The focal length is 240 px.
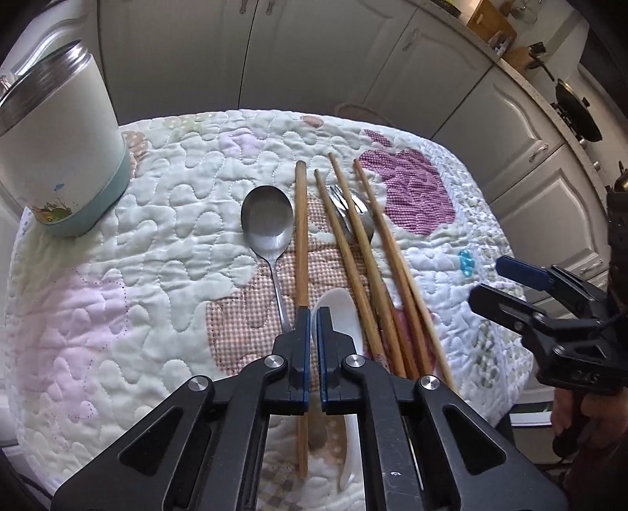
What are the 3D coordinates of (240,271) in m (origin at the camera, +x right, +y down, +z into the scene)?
(-0.046, 0.010, 0.154)

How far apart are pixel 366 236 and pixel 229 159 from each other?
0.129 m

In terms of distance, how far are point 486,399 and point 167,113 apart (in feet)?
3.374

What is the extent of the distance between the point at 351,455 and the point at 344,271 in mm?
136

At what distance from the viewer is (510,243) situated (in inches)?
28.56

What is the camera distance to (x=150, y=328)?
122mm

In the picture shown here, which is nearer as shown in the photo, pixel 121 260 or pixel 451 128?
pixel 121 260

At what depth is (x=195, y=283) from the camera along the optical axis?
14.1cm

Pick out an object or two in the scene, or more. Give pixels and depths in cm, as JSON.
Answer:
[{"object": "metal spoon", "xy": [268, 219], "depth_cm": 16.5}, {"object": "quilted cloth", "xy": [137, 275], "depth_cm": 13.1}, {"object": "fork", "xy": [341, 200], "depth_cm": 20.0}, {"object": "white ceramic spoon", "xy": [341, 310], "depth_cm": 16.1}]

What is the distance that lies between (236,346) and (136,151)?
194 mm

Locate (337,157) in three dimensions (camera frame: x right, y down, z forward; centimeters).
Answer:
(2.7, -9.8, 22.3)

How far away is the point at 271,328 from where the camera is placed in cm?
14.6

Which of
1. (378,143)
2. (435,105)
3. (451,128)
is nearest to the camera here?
(378,143)

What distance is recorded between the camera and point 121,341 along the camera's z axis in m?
0.111

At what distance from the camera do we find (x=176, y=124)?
18.5cm

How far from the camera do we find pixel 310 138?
0.220 metres

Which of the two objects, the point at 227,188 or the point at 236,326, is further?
the point at 227,188

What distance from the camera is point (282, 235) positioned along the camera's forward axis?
170 mm
